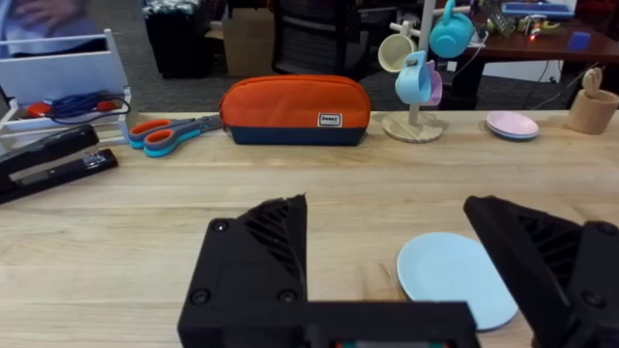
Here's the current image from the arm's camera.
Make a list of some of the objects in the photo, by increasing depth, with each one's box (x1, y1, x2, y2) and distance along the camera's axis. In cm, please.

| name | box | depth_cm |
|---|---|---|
| light blue plate | [397, 233, 517, 331] | 36.4 |
| black stapler | [0, 125, 117, 204] | 48.1 |
| toy mug | [429, 0, 474, 59] | 48.7 |
| toy mug | [396, 51, 431, 104] | 50.8 |
| orange pencil case | [220, 74, 370, 145] | 54.0 |
| toy mug | [378, 21, 417, 72] | 54.5 |
| scissors | [130, 116, 222, 158] | 55.6 |
| white rack | [0, 29, 132, 154] | 56.7 |
| blue cable | [45, 92, 132, 125] | 57.3 |
| wooden utensil cup | [566, 90, 619, 134] | 57.8 |
| toy mug | [422, 60, 443, 106] | 58.8 |
| white rack | [381, 0, 443, 143] | 59.8 |
| pink plate | [486, 111, 539, 135] | 60.3 |
| cardboard box | [222, 9, 275, 77] | 295.8 |

